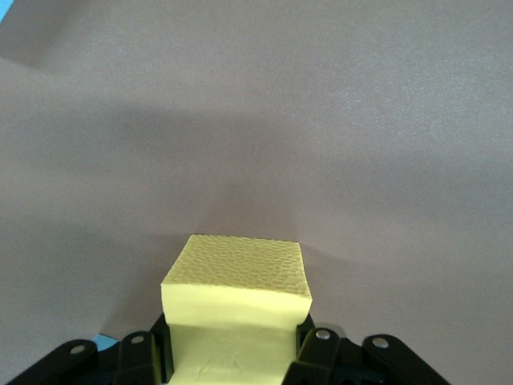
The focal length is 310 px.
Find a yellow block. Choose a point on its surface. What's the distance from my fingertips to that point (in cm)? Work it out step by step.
Where the fingertips would meet: at (238, 306), depth ≈ 16.4 cm
Yellow block: at (236, 293), depth ≈ 11.4 cm
Ahead = object depth - fingertip depth = 11.4 - 16.4 = -5.0 cm
Right of the fingertips ≈ 0.3 cm
Down from the fingertips ≈ -2.3 cm
Distance = √(ahead² + right² + down²) = √((-5.0)² + 0.3² + (-2.3)²) = 5.5 cm
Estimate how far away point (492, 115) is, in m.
0.153
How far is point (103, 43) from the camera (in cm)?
15.4
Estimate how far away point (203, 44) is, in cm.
15.1
